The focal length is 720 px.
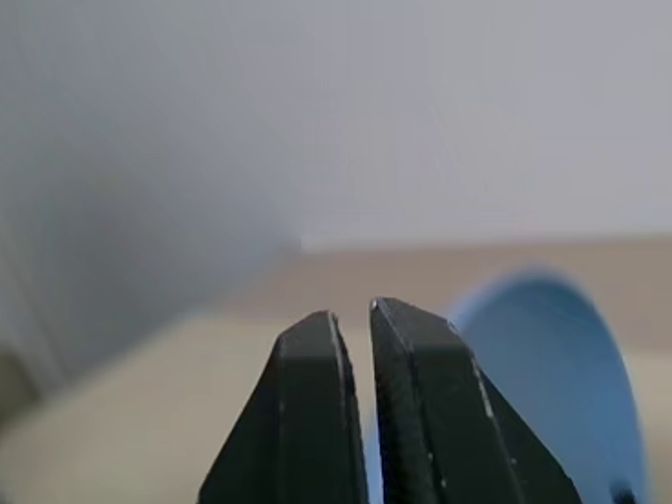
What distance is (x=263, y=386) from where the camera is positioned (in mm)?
75

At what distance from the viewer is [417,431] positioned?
6.9 cm

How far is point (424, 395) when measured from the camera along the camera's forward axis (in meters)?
0.071

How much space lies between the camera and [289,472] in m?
0.063

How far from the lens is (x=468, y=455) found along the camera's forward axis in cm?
6.5

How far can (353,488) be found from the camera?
0.207ft

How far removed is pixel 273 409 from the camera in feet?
0.231

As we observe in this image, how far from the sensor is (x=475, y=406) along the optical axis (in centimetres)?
7.0
